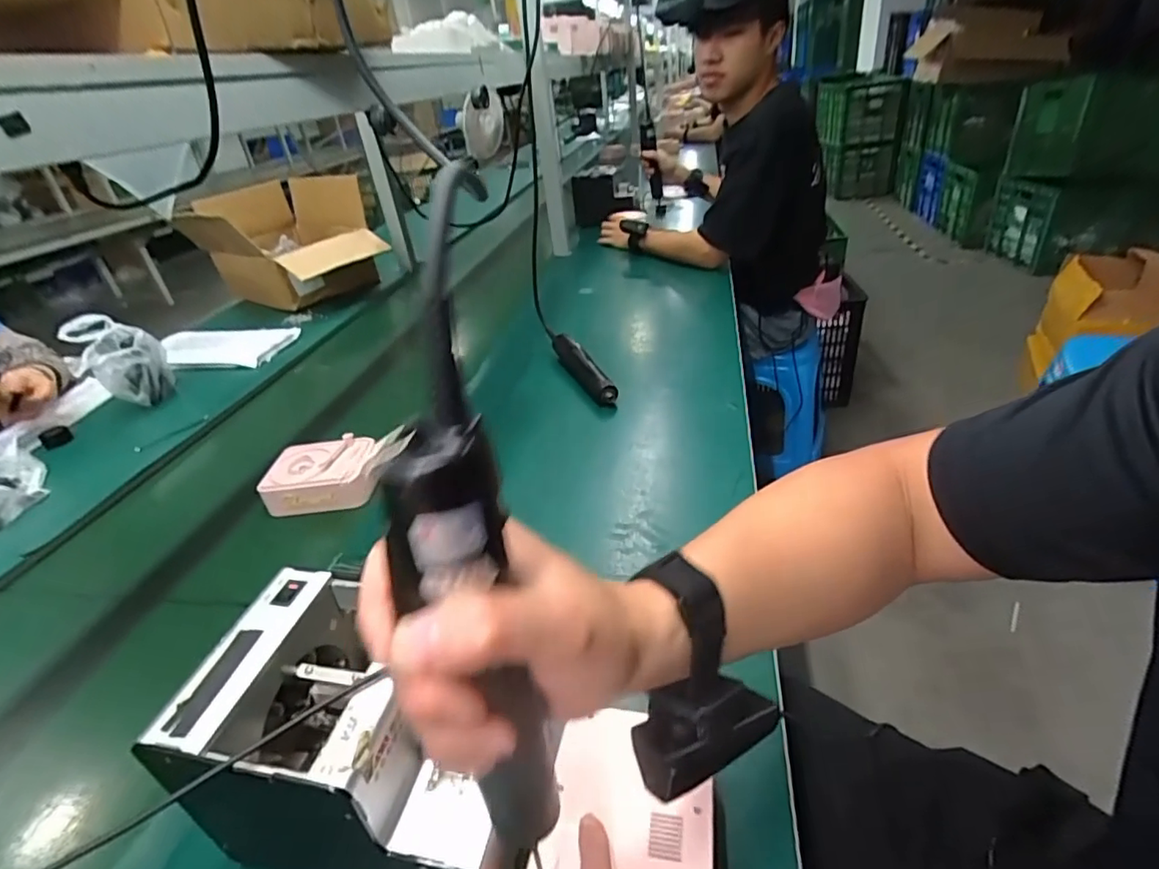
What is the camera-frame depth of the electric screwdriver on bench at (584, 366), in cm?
89.1
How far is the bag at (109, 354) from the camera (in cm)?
98.9
